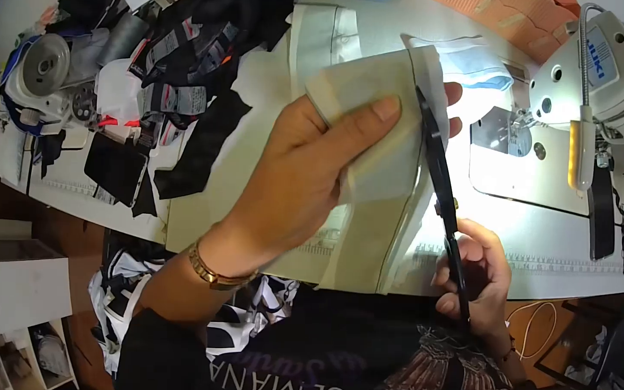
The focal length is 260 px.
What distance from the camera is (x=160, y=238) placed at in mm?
301

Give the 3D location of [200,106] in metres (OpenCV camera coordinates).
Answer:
(-0.143, -0.112, 0.300)

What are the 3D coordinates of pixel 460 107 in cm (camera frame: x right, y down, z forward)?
(17.4, -10.7, 26.5)

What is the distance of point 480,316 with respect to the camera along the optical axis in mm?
170

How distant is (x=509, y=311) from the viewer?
805 mm

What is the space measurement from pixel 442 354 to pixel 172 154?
1.239ft

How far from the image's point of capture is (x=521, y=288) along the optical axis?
0.769ft

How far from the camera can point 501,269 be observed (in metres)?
0.17

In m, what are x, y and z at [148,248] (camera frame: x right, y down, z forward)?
(-0.380, 0.116, 0.516)

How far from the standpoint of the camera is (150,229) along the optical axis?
302 mm

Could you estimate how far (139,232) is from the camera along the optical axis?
0.31m

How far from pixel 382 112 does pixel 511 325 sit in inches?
47.82

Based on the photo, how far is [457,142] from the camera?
26.8 cm

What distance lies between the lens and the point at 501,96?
0.26 metres

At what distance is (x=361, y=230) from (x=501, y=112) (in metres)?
0.24
